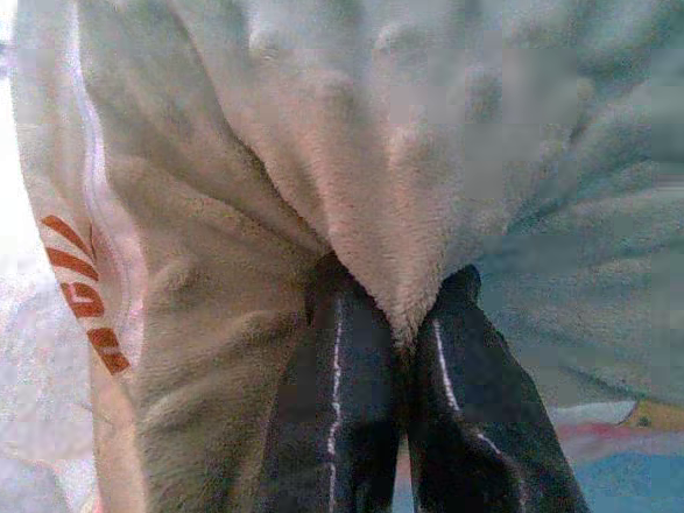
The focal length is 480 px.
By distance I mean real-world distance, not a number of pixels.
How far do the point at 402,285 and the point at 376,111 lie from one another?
37mm

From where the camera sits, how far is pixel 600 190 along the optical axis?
0.099 meters

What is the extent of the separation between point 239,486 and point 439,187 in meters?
0.060

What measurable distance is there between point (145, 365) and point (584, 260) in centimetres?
9.1

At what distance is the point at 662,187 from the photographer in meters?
0.100

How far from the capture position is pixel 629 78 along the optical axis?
3.86 inches

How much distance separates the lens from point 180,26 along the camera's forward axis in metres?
0.112

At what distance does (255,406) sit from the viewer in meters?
0.086

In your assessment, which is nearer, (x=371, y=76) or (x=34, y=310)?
(x=371, y=76)

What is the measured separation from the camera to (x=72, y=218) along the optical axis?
113mm

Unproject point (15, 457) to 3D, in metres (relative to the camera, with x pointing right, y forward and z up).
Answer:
(-0.319, 0.472, -0.197)

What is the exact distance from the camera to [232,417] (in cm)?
8.2

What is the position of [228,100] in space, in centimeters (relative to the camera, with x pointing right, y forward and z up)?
(-2.5, 10.4, 3.4)

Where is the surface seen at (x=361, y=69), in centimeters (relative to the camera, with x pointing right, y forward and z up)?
(0.4, 9.6, 3.8)

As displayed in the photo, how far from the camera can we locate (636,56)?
0.316 ft

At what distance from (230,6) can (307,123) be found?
1.55 inches

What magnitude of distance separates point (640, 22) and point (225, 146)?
90mm

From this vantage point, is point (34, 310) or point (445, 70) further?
point (34, 310)

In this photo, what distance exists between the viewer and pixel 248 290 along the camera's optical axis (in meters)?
0.098

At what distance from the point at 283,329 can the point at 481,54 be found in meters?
0.069

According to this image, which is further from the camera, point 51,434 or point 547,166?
point 51,434
